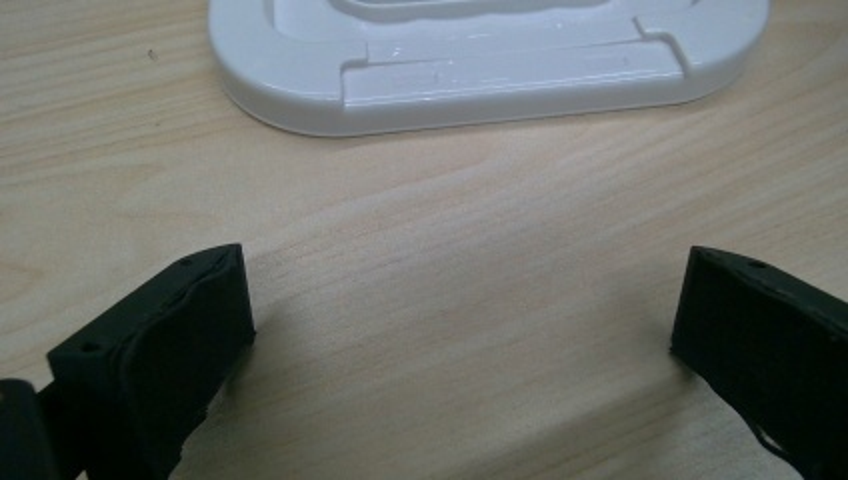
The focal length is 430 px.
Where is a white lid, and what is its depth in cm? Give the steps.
Position in the image: (471, 61)
Opposite edges: (221, 68), (741, 68)
Span in the image = 741 - 221 = 520 px
Real span ≈ 14.5 cm
Distance = focal length × real span / span in the image = 430 × 14.5 / 520 = 12.0 cm
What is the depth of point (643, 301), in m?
0.10
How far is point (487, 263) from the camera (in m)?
0.10
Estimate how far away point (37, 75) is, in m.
0.13
